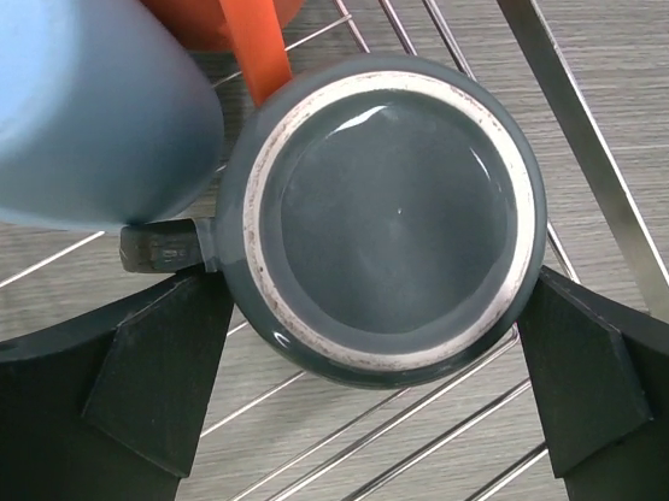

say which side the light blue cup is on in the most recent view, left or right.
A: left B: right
A
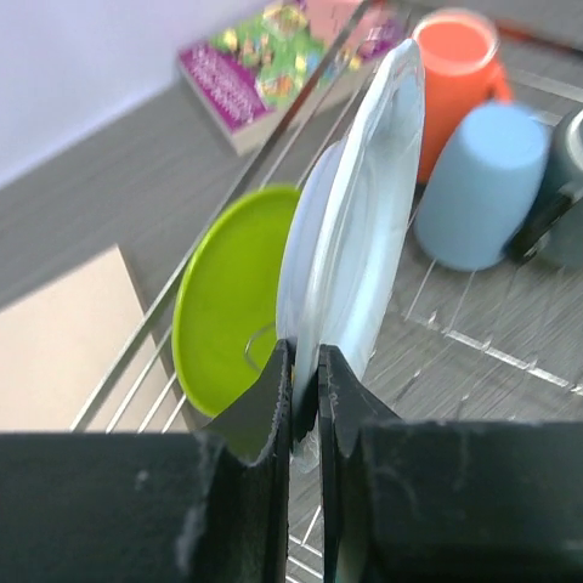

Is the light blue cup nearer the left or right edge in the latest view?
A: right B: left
A
